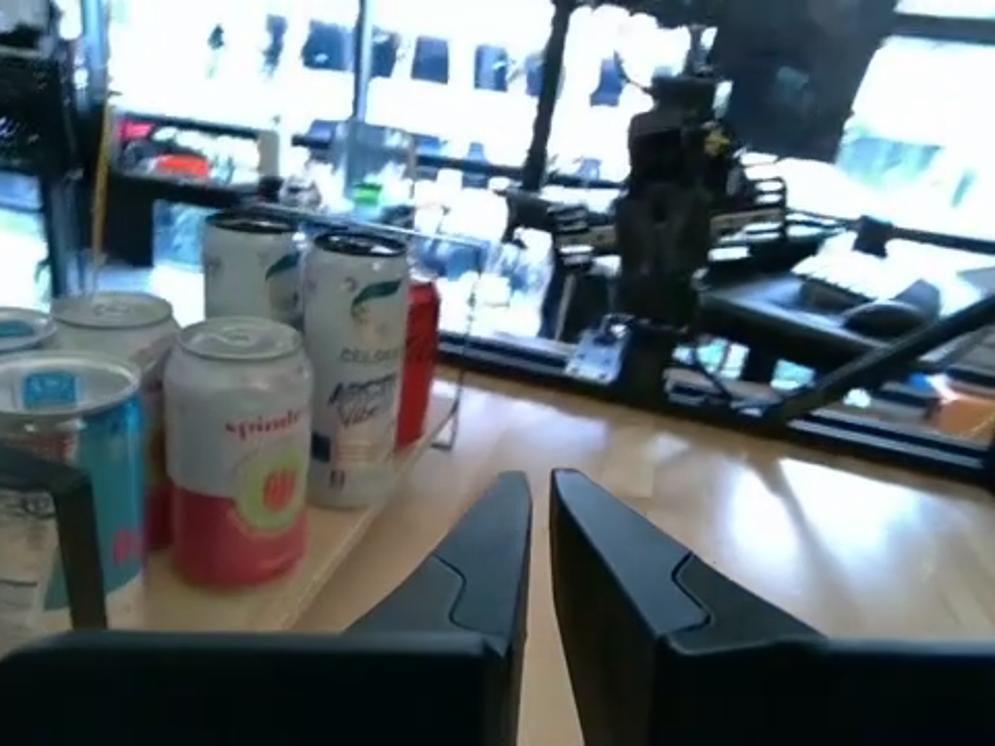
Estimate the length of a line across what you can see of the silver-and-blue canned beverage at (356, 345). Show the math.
Physical size ≈ 15.8 cm
Opposite edges: (356, 233), (356, 506)
Size in pixels = 506 - 233 = 273 px
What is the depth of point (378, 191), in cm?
278.6
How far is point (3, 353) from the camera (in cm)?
22.5
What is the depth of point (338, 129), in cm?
278.8
